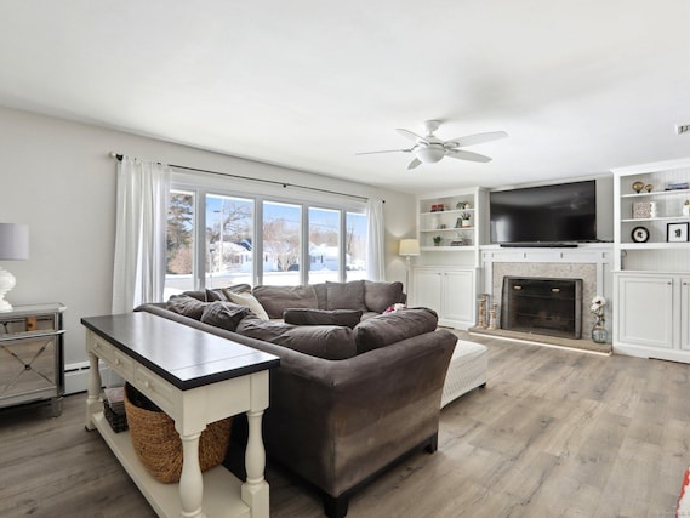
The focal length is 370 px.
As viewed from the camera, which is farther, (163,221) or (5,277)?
(163,221)

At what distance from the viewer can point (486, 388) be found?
356 cm

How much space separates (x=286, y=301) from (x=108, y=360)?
2.46m

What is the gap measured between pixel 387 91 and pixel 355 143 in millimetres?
1257

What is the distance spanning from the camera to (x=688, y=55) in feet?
7.31

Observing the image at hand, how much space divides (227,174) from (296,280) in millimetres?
1741

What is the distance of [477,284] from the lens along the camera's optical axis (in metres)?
6.36

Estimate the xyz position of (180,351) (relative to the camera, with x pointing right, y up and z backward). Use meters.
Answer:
(-0.77, -0.43, -1.71)

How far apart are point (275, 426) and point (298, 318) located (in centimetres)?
60

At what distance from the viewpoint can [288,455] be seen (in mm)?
1879

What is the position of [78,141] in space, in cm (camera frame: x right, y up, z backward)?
(-242, 106, -326)

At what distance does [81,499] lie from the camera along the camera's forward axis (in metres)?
1.82

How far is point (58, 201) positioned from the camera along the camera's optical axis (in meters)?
3.15

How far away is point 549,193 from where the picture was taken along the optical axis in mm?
5706

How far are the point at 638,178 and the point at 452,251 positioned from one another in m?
2.80

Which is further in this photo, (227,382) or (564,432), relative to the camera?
(564,432)

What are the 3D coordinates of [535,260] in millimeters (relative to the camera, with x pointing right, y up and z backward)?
(2927, -21, -5899)

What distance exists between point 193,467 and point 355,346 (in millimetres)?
879

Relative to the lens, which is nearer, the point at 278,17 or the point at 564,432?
the point at 278,17

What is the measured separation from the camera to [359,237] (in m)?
6.22

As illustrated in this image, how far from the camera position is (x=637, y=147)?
4.06 m

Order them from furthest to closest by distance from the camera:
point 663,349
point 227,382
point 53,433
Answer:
point 663,349
point 53,433
point 227,382

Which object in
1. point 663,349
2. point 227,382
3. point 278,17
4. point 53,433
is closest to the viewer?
point 227,382
